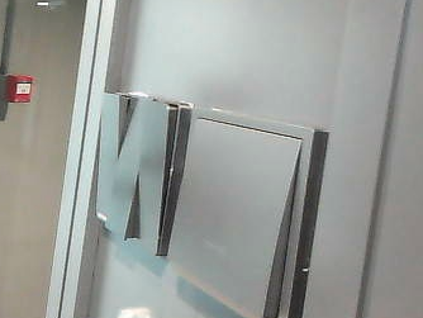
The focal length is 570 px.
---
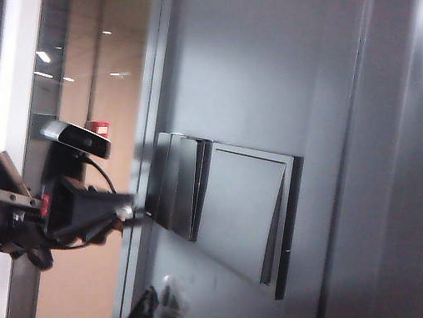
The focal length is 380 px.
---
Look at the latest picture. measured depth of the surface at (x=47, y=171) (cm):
40.0
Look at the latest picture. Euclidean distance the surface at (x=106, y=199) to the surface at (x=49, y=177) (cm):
7.5
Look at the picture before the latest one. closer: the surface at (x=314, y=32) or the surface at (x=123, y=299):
surface at (x=314, y=32)
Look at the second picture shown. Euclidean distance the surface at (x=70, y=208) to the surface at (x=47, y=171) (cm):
5.3
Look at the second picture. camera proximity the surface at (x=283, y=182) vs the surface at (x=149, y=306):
surface at (x=149, y=306)
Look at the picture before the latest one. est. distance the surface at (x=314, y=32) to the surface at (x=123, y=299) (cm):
23.2
